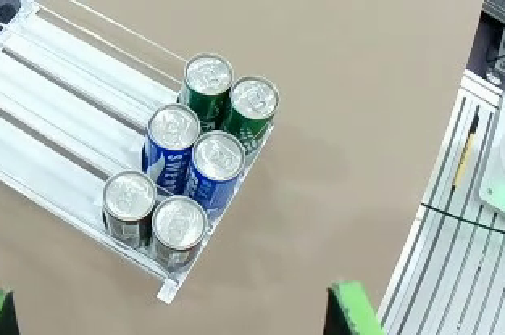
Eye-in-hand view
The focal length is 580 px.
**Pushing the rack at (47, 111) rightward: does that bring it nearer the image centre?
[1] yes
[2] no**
[1]

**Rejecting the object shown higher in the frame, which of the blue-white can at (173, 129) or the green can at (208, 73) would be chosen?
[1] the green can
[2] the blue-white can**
[2]

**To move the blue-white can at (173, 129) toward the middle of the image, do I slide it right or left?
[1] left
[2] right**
[2]

